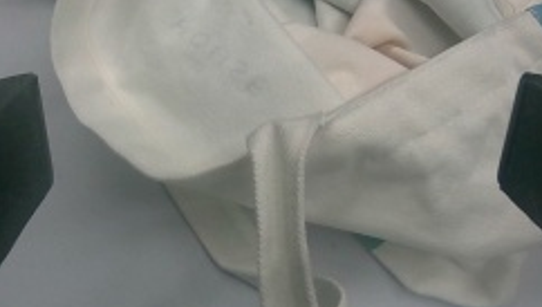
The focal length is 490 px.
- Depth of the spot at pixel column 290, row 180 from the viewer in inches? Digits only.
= 5.6
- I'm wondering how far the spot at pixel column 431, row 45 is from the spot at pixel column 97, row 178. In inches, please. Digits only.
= 7.7
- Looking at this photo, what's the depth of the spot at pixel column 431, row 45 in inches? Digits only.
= 11.0
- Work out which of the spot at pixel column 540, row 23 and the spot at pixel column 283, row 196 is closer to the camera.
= spot at pixel column 283, row 196
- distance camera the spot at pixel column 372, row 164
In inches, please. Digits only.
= 7.0
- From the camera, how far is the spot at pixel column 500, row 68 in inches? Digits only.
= 7.8
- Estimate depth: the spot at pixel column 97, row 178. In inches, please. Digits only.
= 8.4
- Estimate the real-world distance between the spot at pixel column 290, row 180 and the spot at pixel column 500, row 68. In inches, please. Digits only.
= 4.3
